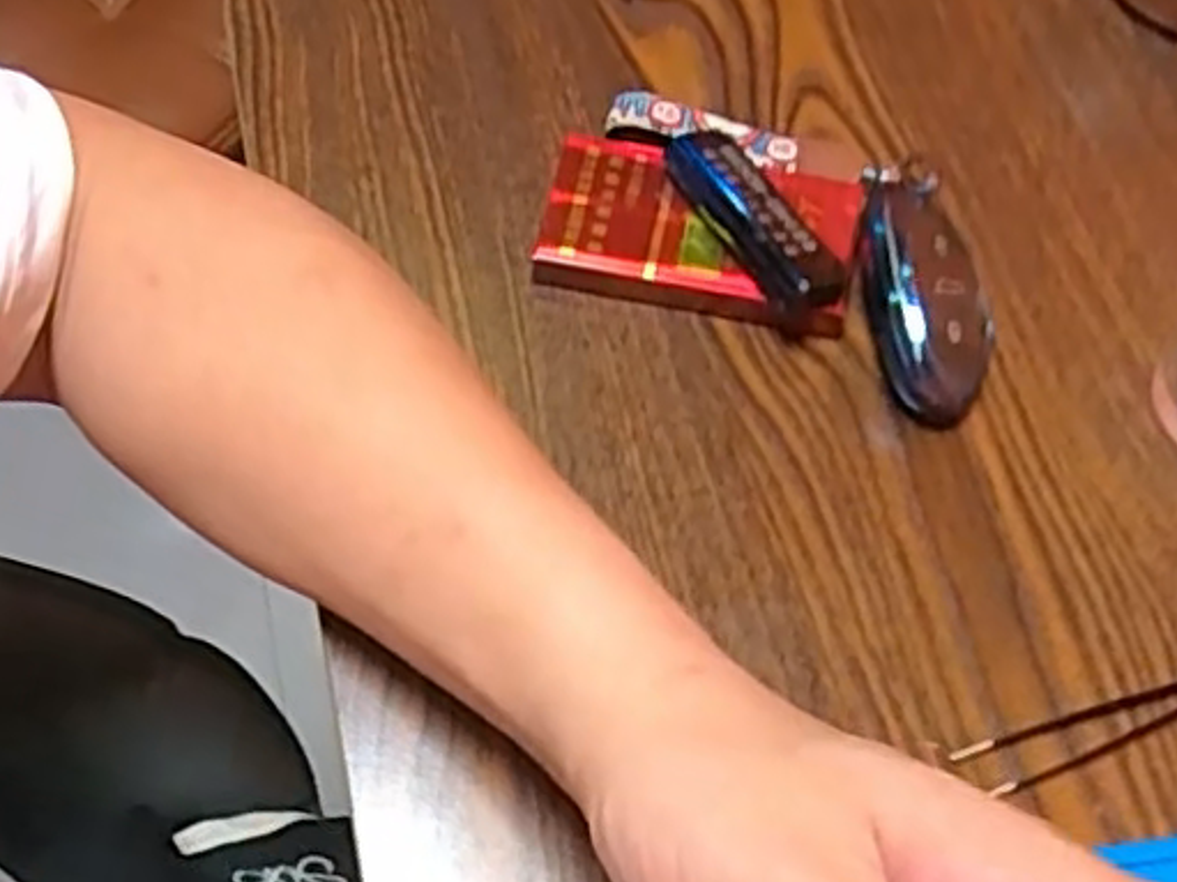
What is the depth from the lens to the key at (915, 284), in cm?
41.9
